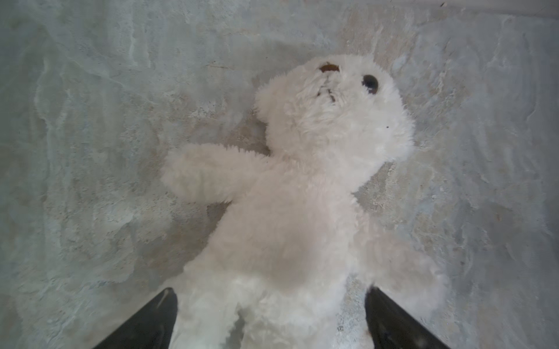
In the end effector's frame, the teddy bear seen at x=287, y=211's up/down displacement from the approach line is 1 centimetre up.
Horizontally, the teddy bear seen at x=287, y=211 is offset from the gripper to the right.
